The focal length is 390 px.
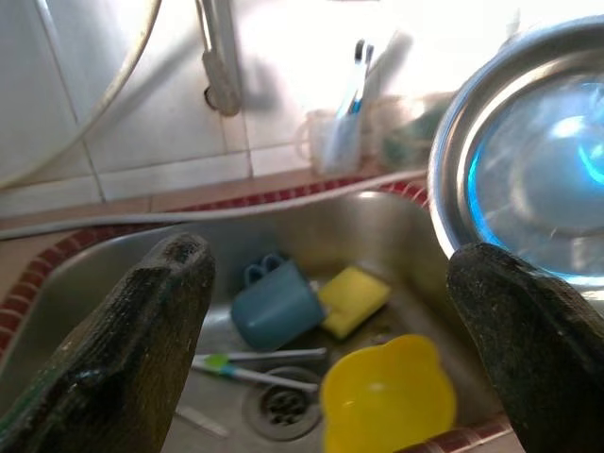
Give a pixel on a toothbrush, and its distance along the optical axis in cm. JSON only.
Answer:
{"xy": [269, 377], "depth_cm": 40.4}

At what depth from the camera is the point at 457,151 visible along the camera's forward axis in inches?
7.95

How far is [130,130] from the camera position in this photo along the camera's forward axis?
1.487ft

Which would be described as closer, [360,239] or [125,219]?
[125,219]

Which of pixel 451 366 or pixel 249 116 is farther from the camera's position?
pixel 249 116

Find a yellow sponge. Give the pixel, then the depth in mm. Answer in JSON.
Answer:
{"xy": [354, 300], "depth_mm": 478}

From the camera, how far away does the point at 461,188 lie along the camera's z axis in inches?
8.08

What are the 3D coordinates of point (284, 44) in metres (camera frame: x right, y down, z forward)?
(-0.025, -0.223, 0.469)

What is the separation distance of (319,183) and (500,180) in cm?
30.3

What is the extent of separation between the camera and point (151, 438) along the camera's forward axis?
0.068m

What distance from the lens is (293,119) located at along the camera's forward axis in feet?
1.681

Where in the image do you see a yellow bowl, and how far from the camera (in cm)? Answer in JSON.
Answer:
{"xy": [387, 401], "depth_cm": 33.0}

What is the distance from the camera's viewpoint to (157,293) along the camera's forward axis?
0.069 metres

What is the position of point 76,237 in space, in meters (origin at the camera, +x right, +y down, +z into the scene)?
(-0.240, 0.013, 0.400)

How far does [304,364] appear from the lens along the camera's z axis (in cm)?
42.5

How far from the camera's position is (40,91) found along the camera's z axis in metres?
0.410

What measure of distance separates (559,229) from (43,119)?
1.613 feet

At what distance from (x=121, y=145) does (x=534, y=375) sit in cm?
48.4

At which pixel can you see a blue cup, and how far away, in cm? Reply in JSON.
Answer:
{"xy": [272, 302], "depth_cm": 41.4}

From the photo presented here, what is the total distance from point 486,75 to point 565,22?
0.037 meters

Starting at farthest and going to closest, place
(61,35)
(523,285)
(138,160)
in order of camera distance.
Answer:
(138,160) > (61,35) > (523,285)
